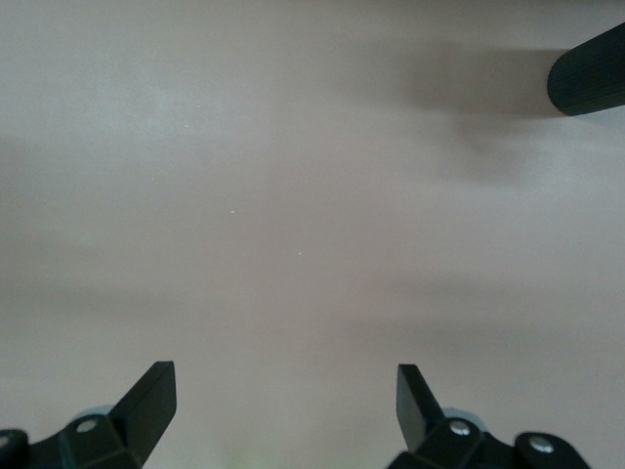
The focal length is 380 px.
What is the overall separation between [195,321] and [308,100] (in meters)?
0.392

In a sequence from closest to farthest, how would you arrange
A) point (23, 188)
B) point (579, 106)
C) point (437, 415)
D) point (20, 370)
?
1. point (437, 415)
2. point (579, 106)
3. point (23, 188)
4. point (20, 370)

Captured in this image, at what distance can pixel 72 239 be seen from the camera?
0.591 metres

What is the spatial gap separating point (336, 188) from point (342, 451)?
1.495 ft

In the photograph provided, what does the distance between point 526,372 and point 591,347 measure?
0.375 feet

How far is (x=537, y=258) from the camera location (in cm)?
60.3

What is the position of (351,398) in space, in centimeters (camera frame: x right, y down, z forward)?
(6.1, 27.5, 63.8)

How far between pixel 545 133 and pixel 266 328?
1.748 ft

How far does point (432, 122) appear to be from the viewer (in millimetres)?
569

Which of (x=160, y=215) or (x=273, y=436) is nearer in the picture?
(x=160, y=215)

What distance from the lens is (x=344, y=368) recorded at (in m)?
0.629

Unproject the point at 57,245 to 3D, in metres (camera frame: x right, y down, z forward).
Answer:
(-0.408, 0.015, 0.592)

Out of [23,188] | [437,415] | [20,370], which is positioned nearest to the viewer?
[437,415]

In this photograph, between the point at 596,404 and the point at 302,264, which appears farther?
the point at 596,404

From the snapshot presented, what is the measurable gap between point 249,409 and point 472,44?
67.8 centimetres

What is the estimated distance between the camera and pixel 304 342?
62.1 centimetres

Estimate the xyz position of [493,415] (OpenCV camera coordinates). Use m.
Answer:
(0.308, 0.310, 0.645)

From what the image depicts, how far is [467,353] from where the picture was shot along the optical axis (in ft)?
2.057

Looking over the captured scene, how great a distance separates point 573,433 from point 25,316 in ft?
3.104

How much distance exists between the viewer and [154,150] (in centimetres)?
57.1

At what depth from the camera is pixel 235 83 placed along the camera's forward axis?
0.557 m

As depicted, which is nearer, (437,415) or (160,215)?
(437,415)

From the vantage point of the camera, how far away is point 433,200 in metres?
0.587
